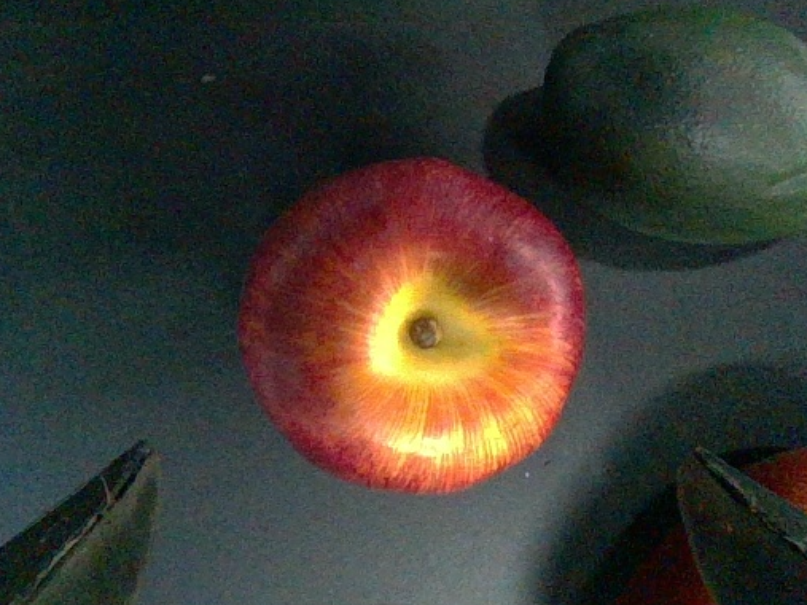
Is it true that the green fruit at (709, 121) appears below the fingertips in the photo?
No.
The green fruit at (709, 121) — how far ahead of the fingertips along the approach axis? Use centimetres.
Approximately 7.9 cm.
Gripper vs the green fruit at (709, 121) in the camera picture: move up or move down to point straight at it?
Up.
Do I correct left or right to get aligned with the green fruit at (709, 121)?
Right.
